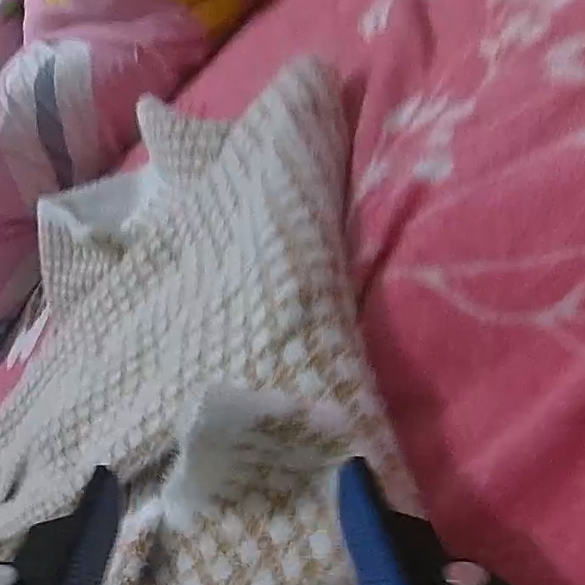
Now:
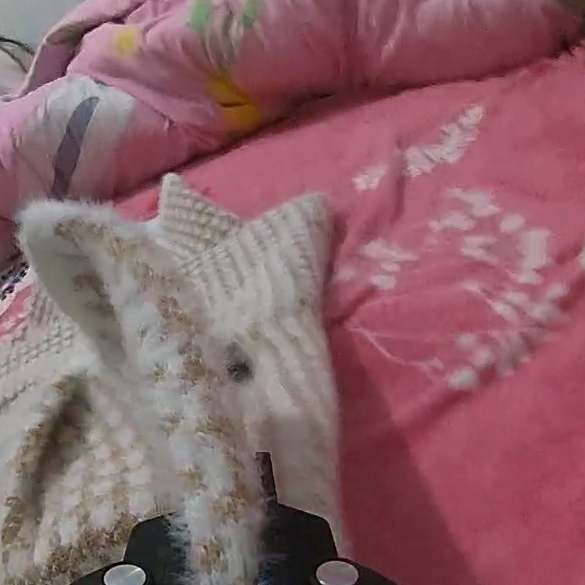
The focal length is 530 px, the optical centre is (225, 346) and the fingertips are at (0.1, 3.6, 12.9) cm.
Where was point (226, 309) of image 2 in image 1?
[216, 290]
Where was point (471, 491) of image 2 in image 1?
out of view
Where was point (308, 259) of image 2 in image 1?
[299, 182]
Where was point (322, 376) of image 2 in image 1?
[368, 414]
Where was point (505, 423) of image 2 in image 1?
out of view
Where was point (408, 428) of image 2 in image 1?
[532, 472]
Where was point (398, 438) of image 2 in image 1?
[513, 497]
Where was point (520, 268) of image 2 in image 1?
out of view
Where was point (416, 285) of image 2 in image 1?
[489, 158]
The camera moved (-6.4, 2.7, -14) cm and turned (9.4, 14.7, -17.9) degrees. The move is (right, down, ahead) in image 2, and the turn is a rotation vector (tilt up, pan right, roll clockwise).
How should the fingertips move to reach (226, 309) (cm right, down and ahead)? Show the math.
In image 1: (216, 290)
Lens distortion: small
Corrected for the turn = (216, 290) rotated by (-9.4, -14.7, 17.9) degrees = (83, 354)
Shift in x = 83 - 226 = -143 px
Pixels from centre = 83 - 225 = -142 px
Depth = (focal length * move right - pixels from centre * move ahead) / shift = (530 * (-6.4) - (-142) * (-14)) / (-143) = (-3392 - 1988) / (-143) = -5380 / (-143) = 37.6 cm
Right of the camera = (x - centre x) * depth / focal length = (226 - 225) * 37.6 / 530 = 0.1 cm
Down from the camera = (y - centre y) * depth / focal length = (309 - 346) * 37.6 / 530 = -2.6 cm
From the fingertips = (right, down, depth) - fingertips = (0.1, -2.6, 37.6) - (0.1, 3.6, 12.9) = (0.0, -6.2, 24.7) cm
Between the fingers? no
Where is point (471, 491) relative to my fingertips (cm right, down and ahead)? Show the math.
In image 1: out of view, so can't triangulate
Depth ~ 21.9 cm
Right of the camera ~ 11.3 cm
Down from the camera ~ 6.7 cm
From the fingertips = (right, down, depth) - fingertips = (11.3, 6.7, 21.9) - (0.1, 3.6, 12.9) = (11.2, 3.1, 9.0) cm
Between the fingers? no
